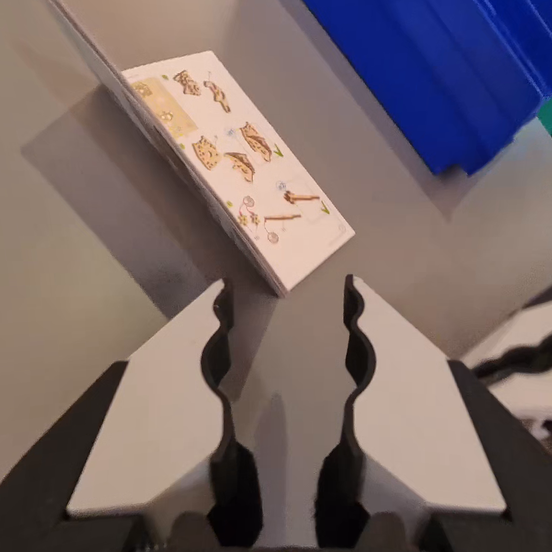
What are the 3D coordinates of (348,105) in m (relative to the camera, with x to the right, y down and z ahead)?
(0.065, -0.144, 0.340)

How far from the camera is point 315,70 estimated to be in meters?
0.34

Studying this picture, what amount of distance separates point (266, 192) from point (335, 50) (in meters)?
0.19

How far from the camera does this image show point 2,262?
0.18m

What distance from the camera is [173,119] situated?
0.823ft

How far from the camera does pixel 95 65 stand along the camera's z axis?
0.19 meters

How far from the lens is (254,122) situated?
0.28m

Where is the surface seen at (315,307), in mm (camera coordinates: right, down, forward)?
(27, 23, 243)

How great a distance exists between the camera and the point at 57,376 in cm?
16.8

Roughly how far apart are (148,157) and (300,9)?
0.23 m

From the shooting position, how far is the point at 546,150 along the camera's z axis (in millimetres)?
493

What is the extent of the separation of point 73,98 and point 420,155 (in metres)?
0.28

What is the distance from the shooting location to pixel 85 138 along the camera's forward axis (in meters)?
0.22

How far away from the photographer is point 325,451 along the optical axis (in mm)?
206

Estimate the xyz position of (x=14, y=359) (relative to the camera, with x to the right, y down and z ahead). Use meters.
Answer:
(-0.113, 0.037, 0.164)

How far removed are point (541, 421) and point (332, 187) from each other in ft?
0.67
